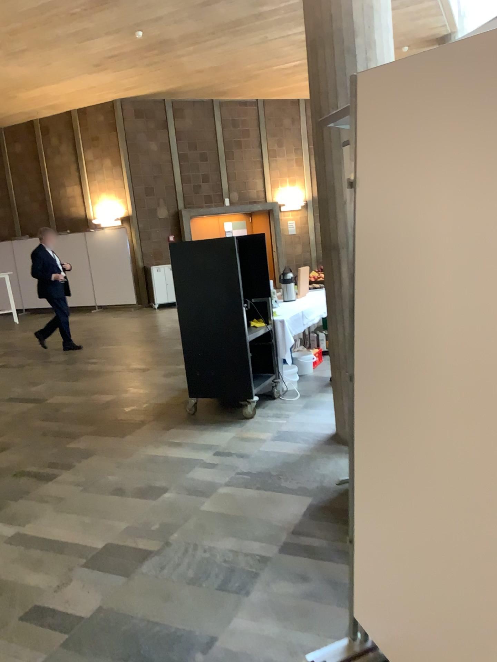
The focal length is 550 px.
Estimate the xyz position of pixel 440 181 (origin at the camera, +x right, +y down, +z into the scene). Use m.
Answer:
(0.44, -0.34, 1.26)

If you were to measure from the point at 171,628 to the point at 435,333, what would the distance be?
1658 millimetres

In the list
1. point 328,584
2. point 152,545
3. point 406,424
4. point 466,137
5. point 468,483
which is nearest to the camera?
point 466,137

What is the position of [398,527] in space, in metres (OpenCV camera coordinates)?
(0.44, 0.58, 1.62)

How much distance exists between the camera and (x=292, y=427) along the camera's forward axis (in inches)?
171

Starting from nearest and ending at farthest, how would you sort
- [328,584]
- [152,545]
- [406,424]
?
[406,424] < [328,584] < [152,545]

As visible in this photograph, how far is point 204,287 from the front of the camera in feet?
14.9

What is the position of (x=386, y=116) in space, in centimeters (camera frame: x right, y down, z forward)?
(35, -55, 141)

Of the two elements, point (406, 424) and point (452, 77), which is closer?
point (452, 77)

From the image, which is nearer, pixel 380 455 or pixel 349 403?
pixel 380 455

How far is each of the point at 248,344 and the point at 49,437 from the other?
6.07 ft

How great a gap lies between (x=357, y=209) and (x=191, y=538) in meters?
2.02

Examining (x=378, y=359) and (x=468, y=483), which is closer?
(x=468, y=483)

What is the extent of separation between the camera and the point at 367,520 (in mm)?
1774

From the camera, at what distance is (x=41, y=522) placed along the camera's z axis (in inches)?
127

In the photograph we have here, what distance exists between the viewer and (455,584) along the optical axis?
1414 mm

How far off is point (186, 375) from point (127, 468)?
3.94ft

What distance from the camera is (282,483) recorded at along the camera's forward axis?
3369 mm

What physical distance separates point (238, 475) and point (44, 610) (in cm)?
143

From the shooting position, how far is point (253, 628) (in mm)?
2164

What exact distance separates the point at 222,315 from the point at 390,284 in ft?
10.1

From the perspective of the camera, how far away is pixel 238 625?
219 centimetres

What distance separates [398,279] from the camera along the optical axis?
4.76 ft
